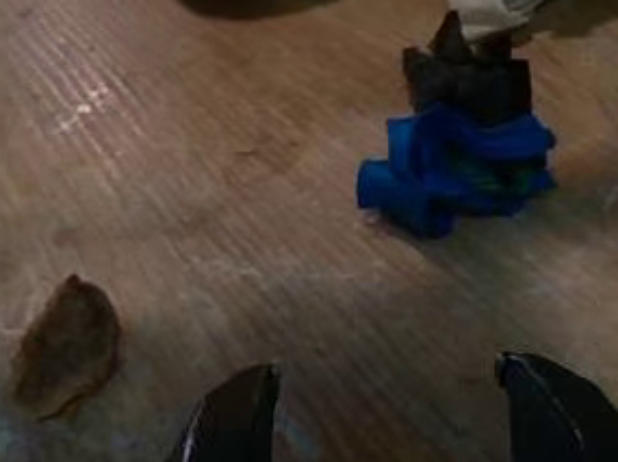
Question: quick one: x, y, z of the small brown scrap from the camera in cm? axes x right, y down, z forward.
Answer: (-4.7, 1.5, 16.1)

